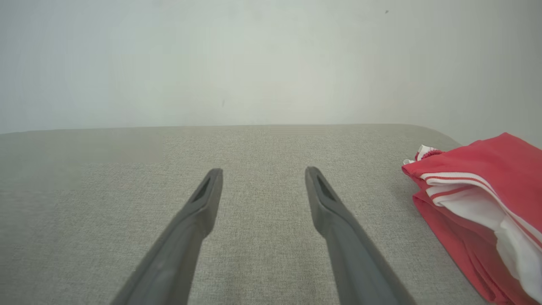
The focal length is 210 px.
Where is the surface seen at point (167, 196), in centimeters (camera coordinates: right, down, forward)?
(-11.5, 3.2, 23.2)

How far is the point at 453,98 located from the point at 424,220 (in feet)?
1.769

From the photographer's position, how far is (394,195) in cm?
23.7

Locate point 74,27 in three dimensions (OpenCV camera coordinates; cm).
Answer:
(-47.6, -34.0, 47.3)

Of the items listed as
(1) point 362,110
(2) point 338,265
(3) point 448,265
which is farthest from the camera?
(1) point 362,110

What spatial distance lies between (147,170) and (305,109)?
1.412 feet

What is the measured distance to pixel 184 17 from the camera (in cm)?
46.4

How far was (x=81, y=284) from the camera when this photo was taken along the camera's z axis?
156 mm

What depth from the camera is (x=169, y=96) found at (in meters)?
0.562

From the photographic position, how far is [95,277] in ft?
0.526

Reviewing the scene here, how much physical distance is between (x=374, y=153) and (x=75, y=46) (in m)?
0.732

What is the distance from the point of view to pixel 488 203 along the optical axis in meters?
0.155

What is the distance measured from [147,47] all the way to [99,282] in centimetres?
54.2

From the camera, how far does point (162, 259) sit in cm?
6.2

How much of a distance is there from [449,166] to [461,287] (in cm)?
10.0

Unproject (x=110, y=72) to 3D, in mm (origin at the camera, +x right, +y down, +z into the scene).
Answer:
(-421, -250, 531)

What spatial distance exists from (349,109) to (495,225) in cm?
47.2

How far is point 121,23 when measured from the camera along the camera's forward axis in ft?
1.546

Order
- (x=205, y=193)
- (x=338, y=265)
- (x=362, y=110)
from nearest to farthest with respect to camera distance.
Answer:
(x=338, y=265) → (x=205, y=193) → (x=362, y=110)

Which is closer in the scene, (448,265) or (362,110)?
(448,265)

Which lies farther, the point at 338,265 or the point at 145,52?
the point at 145,52

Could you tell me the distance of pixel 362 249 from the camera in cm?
6.5

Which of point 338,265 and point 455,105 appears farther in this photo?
point 455,105
